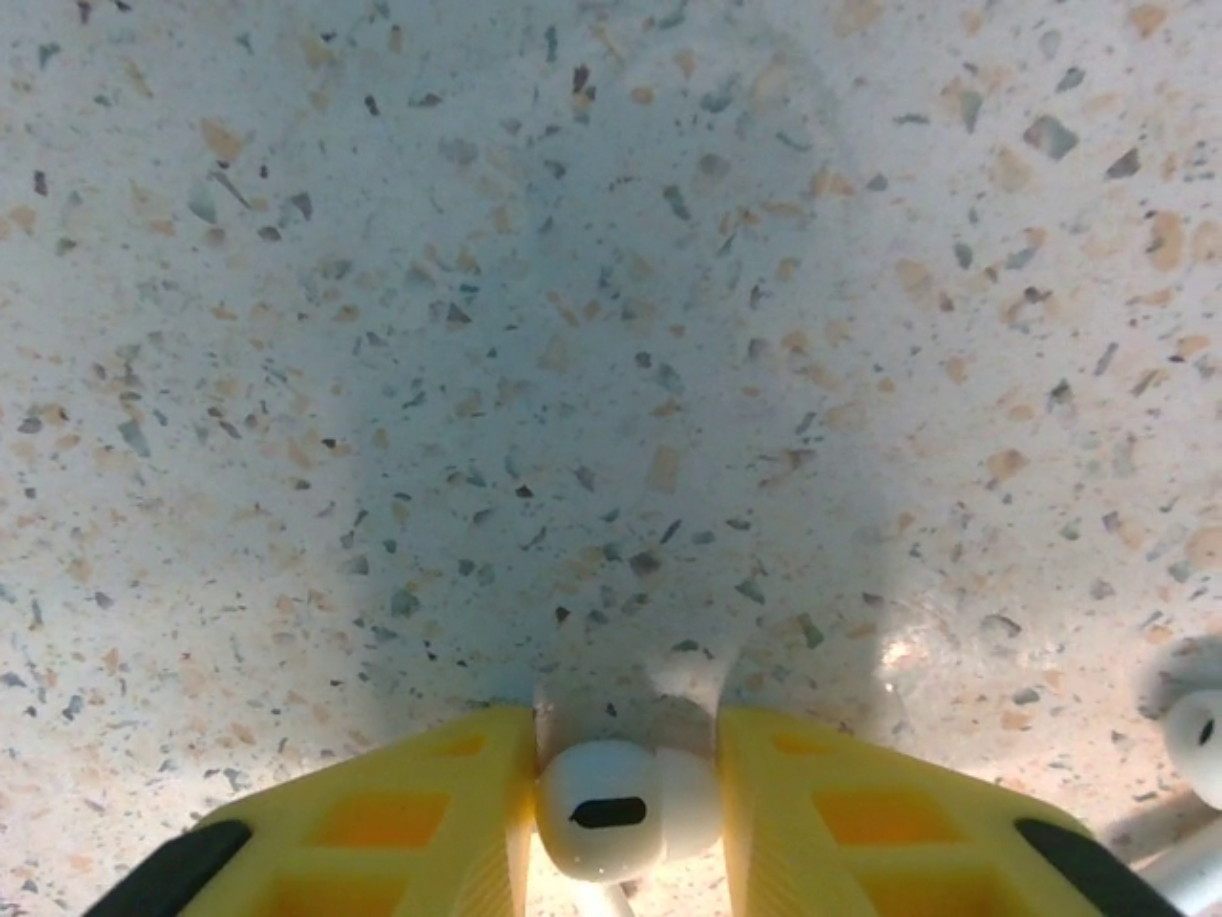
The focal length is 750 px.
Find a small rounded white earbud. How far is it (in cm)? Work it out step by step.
Location: (1186, 734)
Opposite edges: (1192, 694), (1192, 788)
Size in the image = 788 − 694 = 94 px
Physical size ≈ 1.0 cm
Depth = focal length × physical size / size in the image = 750 × 1.0 / 94 = 8.0 cm
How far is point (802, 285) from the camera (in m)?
0.075
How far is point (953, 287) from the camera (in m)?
0.075
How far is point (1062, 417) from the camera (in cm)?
7.8
